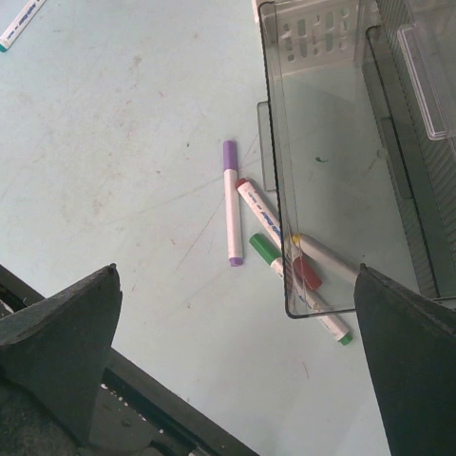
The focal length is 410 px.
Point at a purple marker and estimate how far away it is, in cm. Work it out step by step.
Position in the image: (230, 146)
Opposite edges: (229, 141), (236, 266)
Size in pixels = sqrt((236 - 229)**2 + (266 - 141)**2) = 125 px
True size ~ 12.3 cm
Distance from the camera = focal length * true size / size in pixels = 410 * 12.3 / 125 = 40.3 cm
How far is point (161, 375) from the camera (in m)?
0.368
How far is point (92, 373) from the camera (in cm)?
12.0
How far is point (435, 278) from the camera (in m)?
0.290
